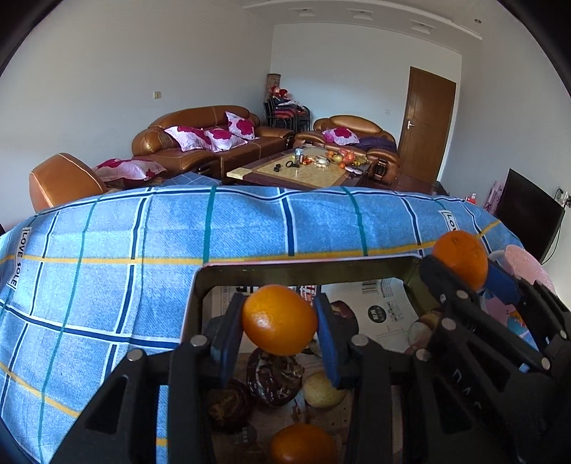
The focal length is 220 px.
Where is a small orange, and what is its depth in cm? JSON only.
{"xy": [280, 323], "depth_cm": 9.1}
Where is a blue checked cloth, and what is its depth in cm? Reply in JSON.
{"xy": [104, 271], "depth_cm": 16.8}
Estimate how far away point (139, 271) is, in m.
0.176
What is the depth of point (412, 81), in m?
2.422
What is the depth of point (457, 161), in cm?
245.7
